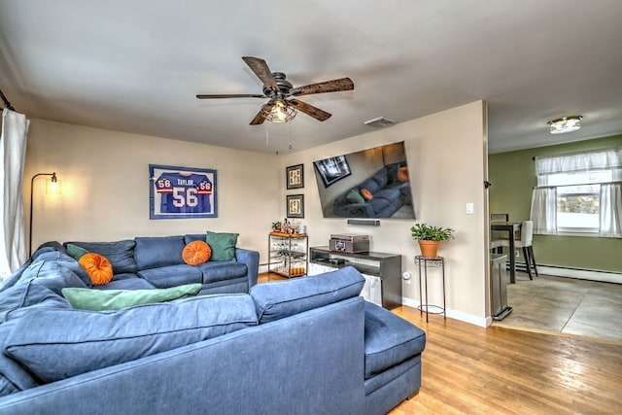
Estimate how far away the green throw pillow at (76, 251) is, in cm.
304.6
